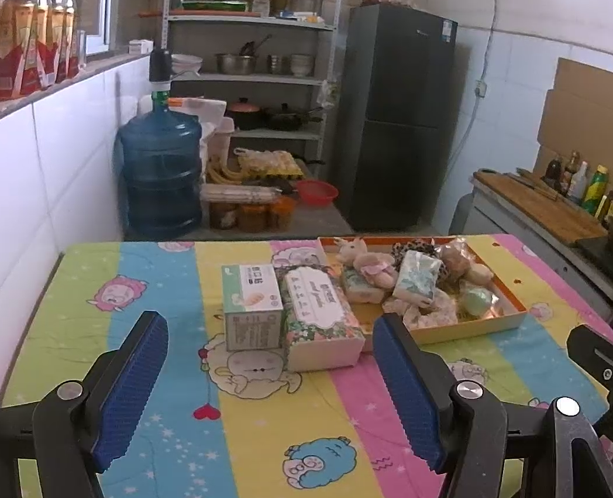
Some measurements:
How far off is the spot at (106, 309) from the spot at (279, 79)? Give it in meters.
1.857

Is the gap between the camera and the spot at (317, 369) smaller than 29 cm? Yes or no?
No

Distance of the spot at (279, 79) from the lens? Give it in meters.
1.944

